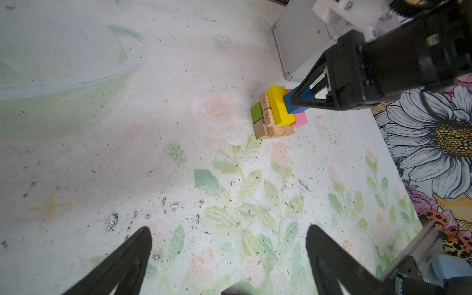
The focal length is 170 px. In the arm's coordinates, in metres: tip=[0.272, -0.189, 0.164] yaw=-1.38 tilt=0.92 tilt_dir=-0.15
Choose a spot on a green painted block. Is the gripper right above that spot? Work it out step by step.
Green painted block: pixel (256, 112)
Going straight down, the gripper lands at: (182, 223)
Offset right in the picture: about 0.117 m
Offset up in the picture: about 0.177 m
Picture right, in the arm's axes = (cos(yaw), sin(yaw)) = (cos(-1.38), sin(-1.38)) = (0.190, -0.982)
Picture up, in the arm's axes = (-sin(yaw), cos(yaw)) = (0.982, 0.190)
Move = offset right * picture right + offset up * picture up = 0.117 * (0.190, -0.982) + 0.177 * (0.982, 0.190) = (0.196, -0.081) m
New position = tip + move = (0.272, -0.189) + (0.196, -0.081) = (0.468, -0.270) m
Length of the move = sqrt(0.196^2 + (-0.081)^2) = 0.212 m
Lined up (within 0.02 m)? 0.212 >= 0.02, so no
